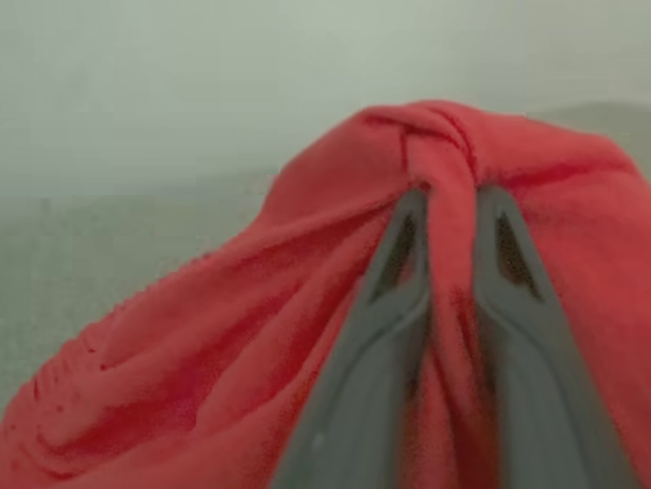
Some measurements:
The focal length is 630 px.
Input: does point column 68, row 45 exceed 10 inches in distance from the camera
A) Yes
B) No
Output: A
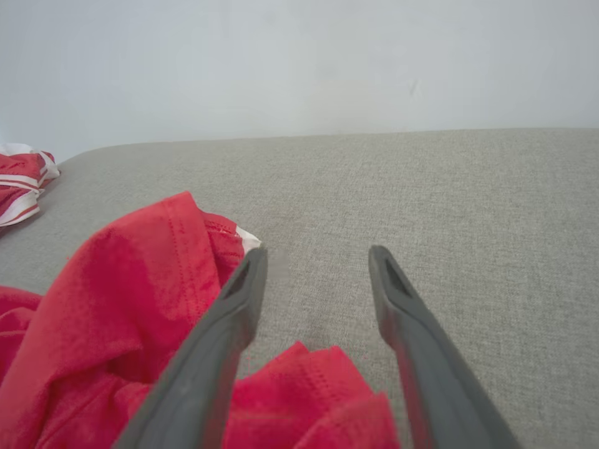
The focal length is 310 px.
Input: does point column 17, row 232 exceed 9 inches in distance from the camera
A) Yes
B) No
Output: A
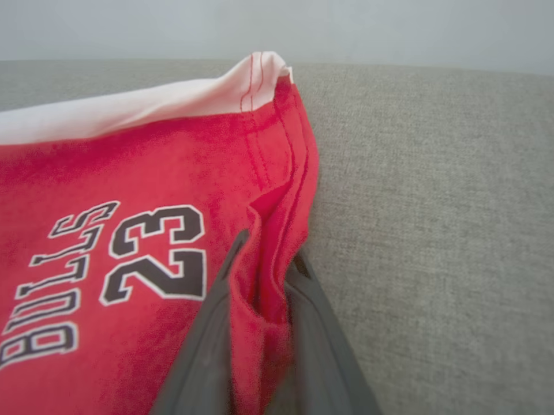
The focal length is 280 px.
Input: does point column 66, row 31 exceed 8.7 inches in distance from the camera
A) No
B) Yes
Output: B
